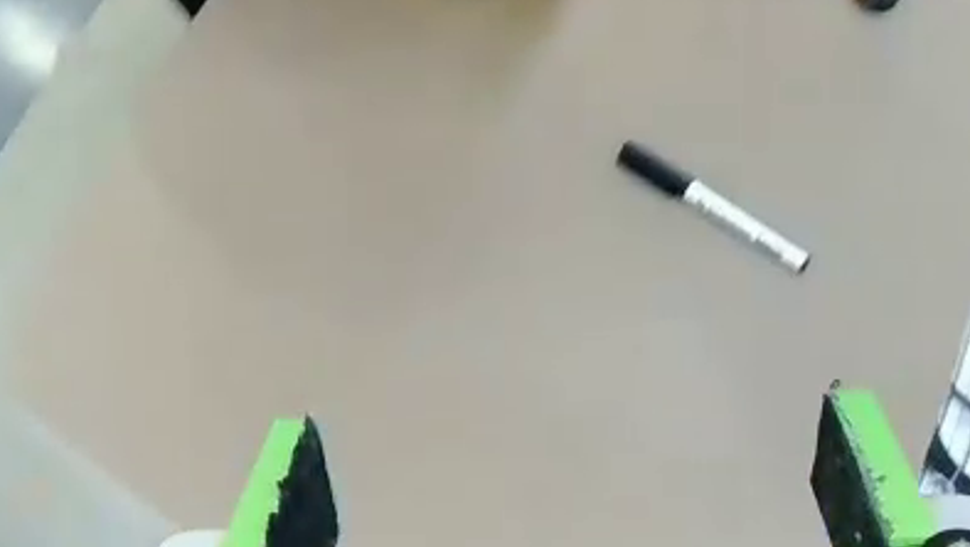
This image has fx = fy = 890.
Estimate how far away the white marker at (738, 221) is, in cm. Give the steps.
Physical size ≈ 13.5 cm
Edge pixels: (621, 150), (806, 262)
Apparent size = √((806 - 621)² + (262 - 150)²) = 216 px
Distance from the camera = focal length × physical size / apparent size = 890 × 13.5 / 216 = 55.6 cm
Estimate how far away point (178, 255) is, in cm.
57.6
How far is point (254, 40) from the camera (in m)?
0.65
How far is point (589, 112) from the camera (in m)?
0.59
